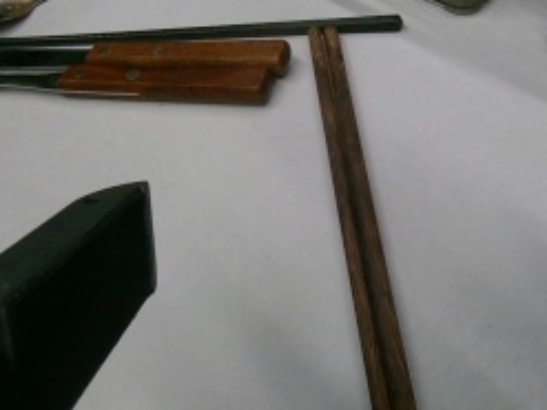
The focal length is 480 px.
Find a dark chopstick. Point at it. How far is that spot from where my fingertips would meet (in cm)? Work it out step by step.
Where the fingertips would meet: at (372, 189), depth ≈ 11.2 cm
Dark chopstick: at (375, 311), depth ≈ 14.0 cm
Forward = object depth - fingertip depth = 14.0 - 11.2 = 2.8 cm
Right of the fingertips ≈ 0.3 cm
Down from the fingertips ≈ 3.7 cm
Distance = √(forward² + right² + down²) = √(2.8² + 0.3² + 3.7²) = 4.6 cm
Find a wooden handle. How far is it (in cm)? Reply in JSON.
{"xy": [191, 85], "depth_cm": 20.5}
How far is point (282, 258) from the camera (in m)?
0.156
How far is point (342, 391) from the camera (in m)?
0.129
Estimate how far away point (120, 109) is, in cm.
21.2
